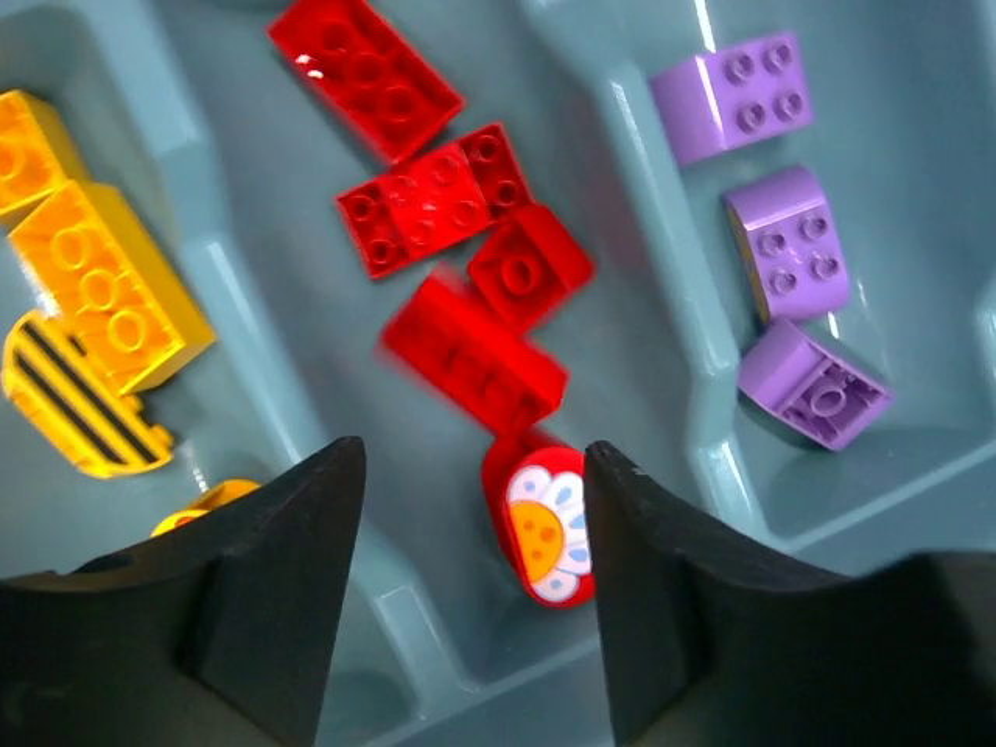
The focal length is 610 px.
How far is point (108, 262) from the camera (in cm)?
19.5
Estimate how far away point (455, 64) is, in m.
0.21
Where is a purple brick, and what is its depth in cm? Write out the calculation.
Pixel: (735, 97)
Edges: (719, 49), (749, 143)
Size in the image = √((749 − 719)² + (143 − 49)²) = 99 px
Physical size ≈ 3.1 cm
Depth = focal length × physical size / size in the image = 610 × 3.1 / 99 = 19.1 cm
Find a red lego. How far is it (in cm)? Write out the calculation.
Pixel: (364, 70)
Edges: (329, 105), (399, 34)
Size in the image = √((399 − 329)² + (105 − 34)²) = 100 px
Physical size ≈ 3.2 cm
Depth = focal length × physical size / size in the image = 610 × 3.2 / 100 = 19.5 cm
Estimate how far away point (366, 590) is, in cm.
19.4
